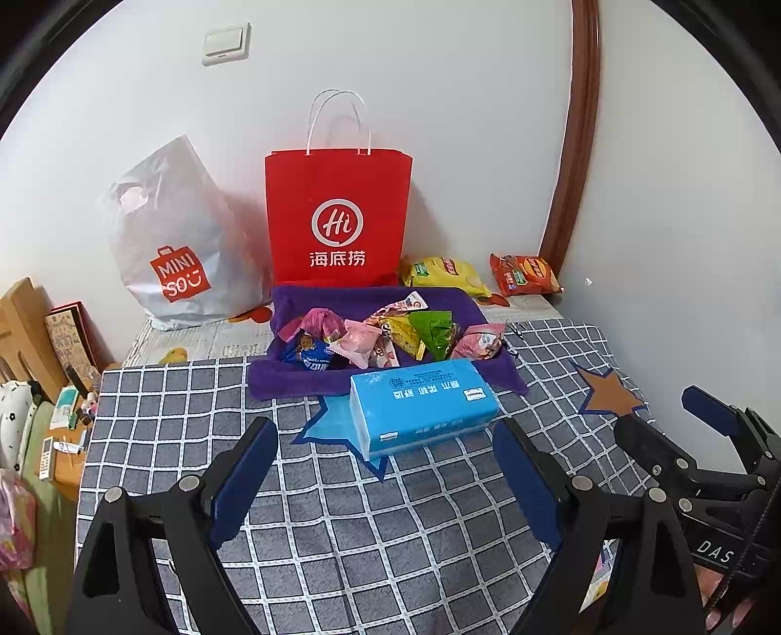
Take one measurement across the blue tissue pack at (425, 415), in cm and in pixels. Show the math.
Physical size ≈ 9.2 cm
Edges: (413, 366), (432, 443)
Size in the image = √((432 − 413)² + (443 − 366)²) = 79 px
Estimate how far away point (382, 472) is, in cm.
30.7
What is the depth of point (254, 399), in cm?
36.2
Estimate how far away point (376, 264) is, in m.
0.521
